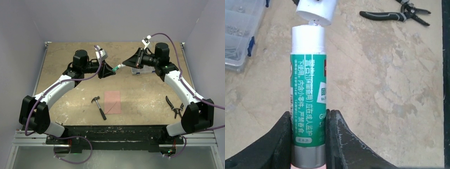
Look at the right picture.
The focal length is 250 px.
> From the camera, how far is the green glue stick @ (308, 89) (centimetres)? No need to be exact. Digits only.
12
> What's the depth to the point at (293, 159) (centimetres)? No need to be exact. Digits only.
11
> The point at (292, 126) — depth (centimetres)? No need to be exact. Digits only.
12
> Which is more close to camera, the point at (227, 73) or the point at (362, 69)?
point at (227, 73)
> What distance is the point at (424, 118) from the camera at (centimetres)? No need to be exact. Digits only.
45
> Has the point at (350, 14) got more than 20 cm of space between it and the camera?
Yes.
